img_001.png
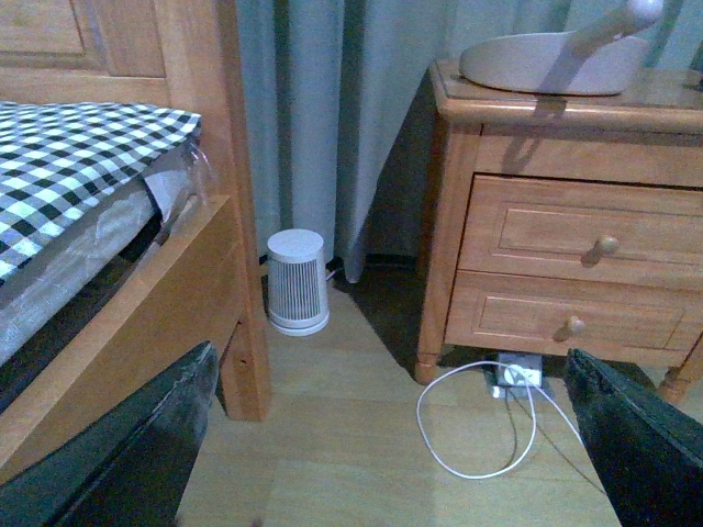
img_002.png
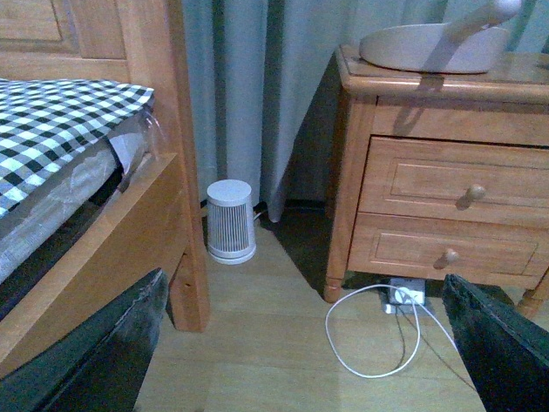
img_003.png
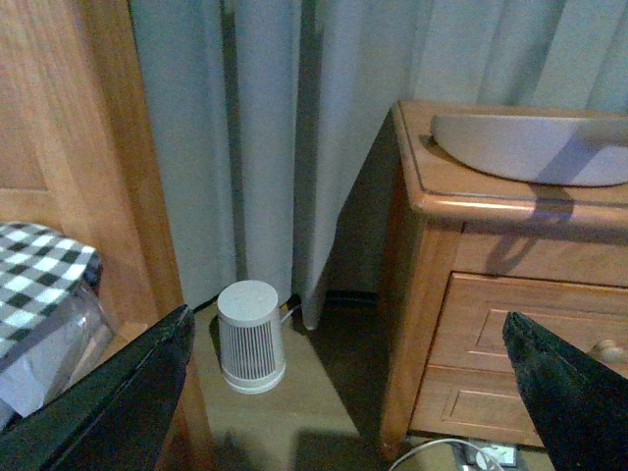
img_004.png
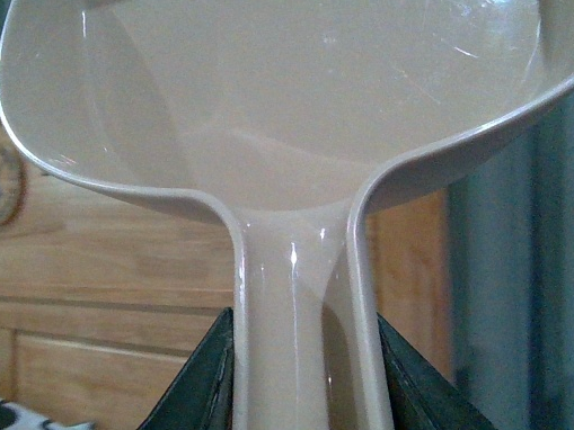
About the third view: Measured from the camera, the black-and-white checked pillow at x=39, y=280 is 271 mm away.
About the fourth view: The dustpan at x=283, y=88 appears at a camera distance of 196 mm.
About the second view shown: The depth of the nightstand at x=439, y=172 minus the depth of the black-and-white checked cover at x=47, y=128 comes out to 283 mm.
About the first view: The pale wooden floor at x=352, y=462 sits 672 mm from the camera.
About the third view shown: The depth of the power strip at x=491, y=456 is 619 mm.
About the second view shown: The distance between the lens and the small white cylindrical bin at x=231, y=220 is 852 mm.
